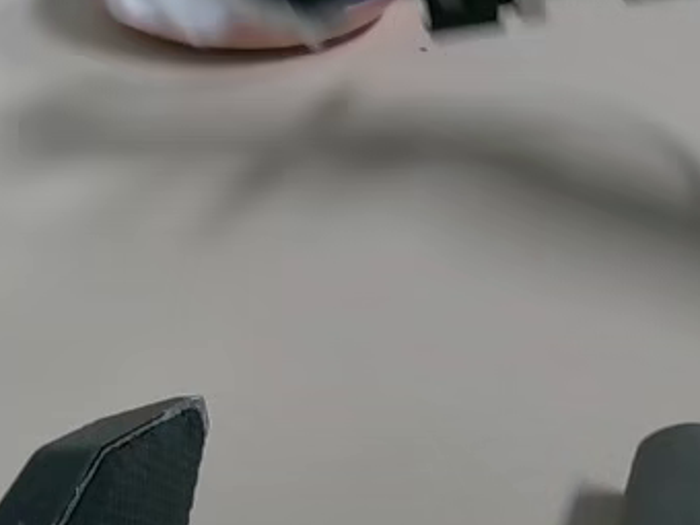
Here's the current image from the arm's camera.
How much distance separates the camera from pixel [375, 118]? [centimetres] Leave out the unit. 39.1
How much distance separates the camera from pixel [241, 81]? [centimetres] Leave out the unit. 42.3
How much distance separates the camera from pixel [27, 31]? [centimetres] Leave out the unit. 47.7
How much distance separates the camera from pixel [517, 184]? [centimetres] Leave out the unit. 34.6
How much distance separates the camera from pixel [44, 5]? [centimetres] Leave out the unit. 50.7
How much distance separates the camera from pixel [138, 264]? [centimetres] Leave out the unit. 30.6
